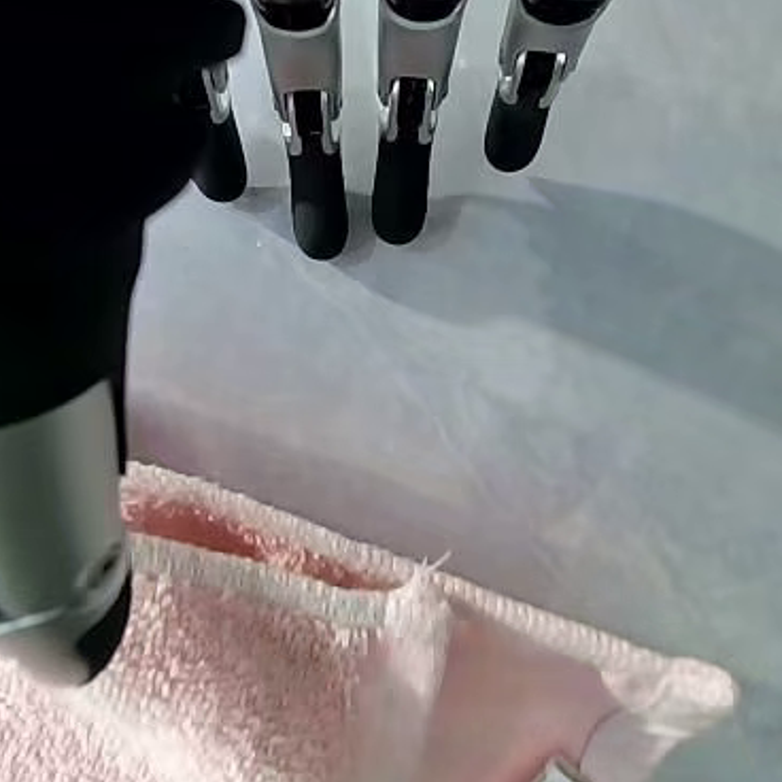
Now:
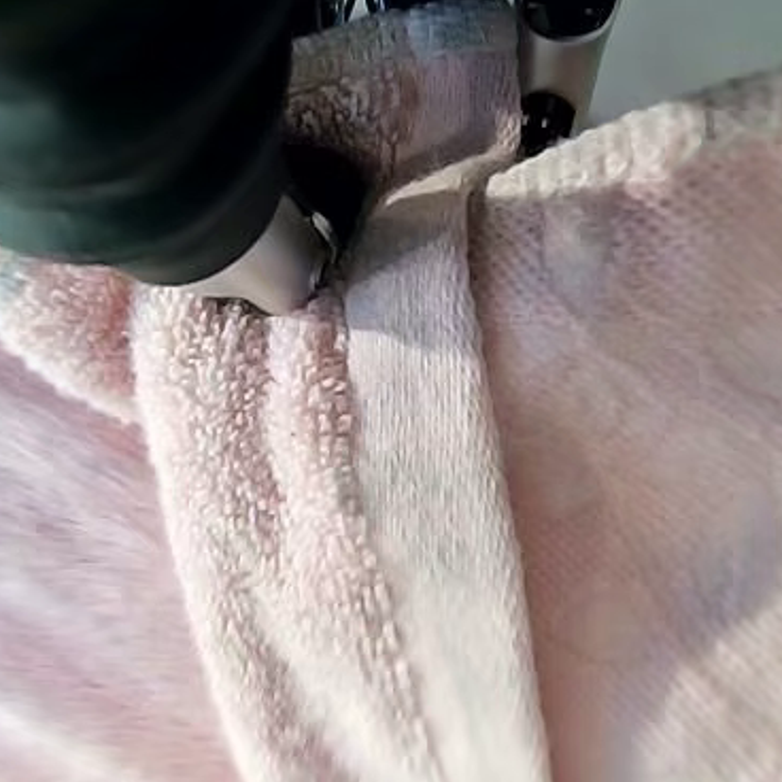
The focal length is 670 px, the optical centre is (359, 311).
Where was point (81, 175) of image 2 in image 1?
on the gripper
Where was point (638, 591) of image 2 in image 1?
out of view
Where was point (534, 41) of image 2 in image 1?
on the gripper
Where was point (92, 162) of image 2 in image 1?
on the gripper
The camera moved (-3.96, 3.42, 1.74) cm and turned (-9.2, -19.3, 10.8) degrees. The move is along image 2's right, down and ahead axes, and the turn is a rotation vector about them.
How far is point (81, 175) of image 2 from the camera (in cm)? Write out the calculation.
Match in image 1: it moves with the camera, so can't triangulate
Depth: about 6.3 cm
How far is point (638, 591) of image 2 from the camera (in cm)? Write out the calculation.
Match in image 1: out of view, so can't triangulate
Depth: about 14.2 cm
